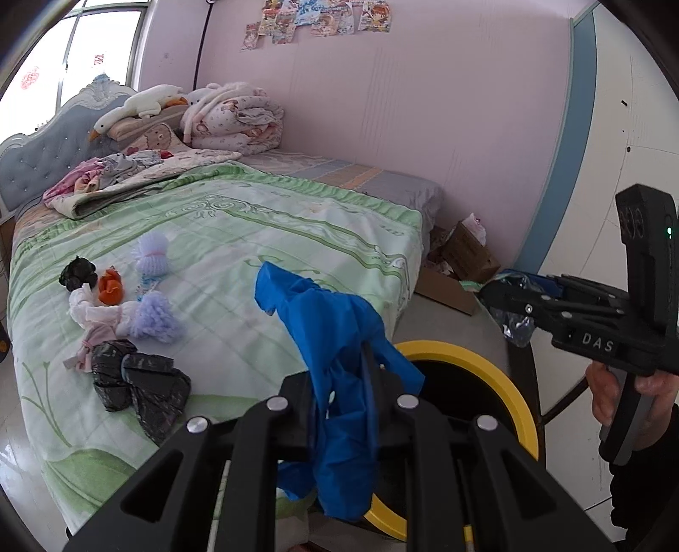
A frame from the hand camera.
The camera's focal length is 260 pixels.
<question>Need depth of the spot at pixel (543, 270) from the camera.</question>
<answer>About 1003 millimeters</answer>
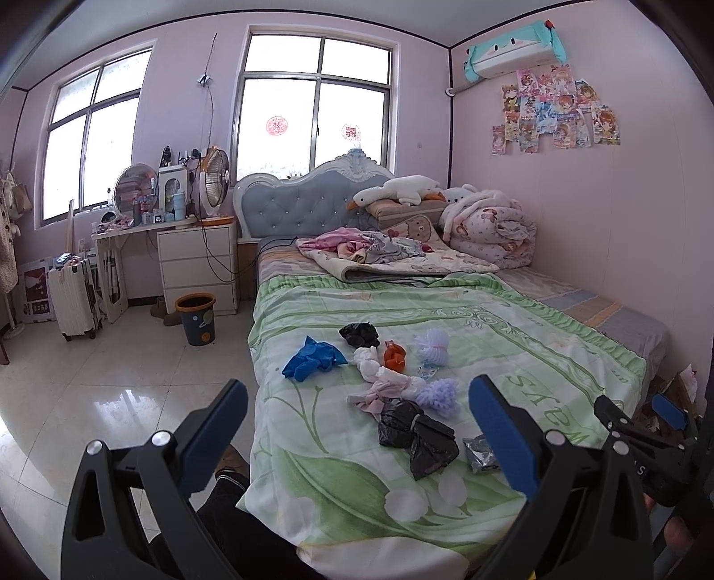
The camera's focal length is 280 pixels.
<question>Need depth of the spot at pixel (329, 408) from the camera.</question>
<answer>About 394 millimeters</answer>
